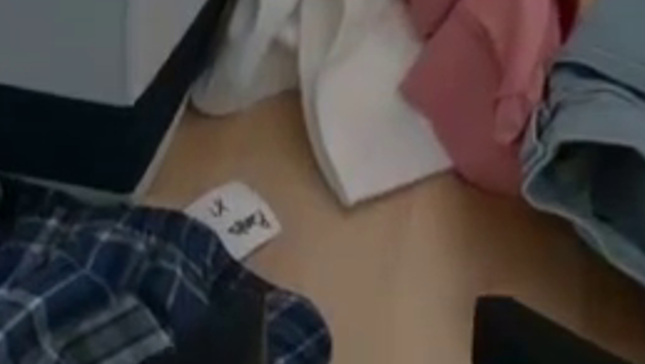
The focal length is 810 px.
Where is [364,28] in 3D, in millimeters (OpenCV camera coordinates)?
(20, -76, 403)

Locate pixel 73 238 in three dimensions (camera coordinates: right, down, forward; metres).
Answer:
(-0.096, 0.022, 0.307)

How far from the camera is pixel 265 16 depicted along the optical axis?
1.254 ft

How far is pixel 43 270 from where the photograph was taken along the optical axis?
0.850 feet

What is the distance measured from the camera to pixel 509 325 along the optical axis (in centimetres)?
9.6

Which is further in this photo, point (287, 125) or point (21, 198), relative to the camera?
point (287, 125)

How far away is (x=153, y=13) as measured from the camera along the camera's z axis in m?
0.276

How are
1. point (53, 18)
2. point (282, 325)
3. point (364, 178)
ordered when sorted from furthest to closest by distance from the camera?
point (364, 178) → point (282, 325) → point (53, 18)

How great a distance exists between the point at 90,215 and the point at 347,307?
0.390ft

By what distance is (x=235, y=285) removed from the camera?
1.136ft

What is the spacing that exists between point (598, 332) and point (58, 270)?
24.2 centimetres

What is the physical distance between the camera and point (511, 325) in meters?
0.096

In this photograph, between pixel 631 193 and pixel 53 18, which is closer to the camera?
pixel 53 18

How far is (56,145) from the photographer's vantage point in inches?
12.79

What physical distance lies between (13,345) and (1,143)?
0.127 meters

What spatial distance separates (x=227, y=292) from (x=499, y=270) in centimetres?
13.1

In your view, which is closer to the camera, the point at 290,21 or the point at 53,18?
the point at 53,18

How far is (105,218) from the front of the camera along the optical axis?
1.095 feet

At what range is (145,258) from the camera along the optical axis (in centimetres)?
30.6

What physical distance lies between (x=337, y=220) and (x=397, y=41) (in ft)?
0.317

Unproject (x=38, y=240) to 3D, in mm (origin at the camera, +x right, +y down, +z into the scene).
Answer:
(-113, 23, 316)

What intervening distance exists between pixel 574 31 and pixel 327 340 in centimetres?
20.7

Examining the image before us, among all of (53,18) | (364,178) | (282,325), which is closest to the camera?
(53,18)
